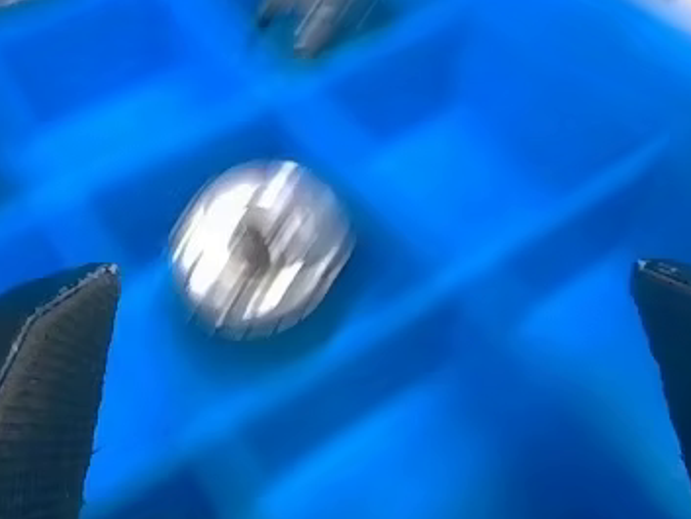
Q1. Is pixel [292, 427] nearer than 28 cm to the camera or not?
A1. Yes

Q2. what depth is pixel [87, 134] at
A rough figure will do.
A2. 19 cm

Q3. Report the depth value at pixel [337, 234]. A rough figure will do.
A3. 15 cm

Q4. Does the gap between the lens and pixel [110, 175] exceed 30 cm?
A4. No

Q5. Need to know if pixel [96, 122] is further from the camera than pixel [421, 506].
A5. Yes

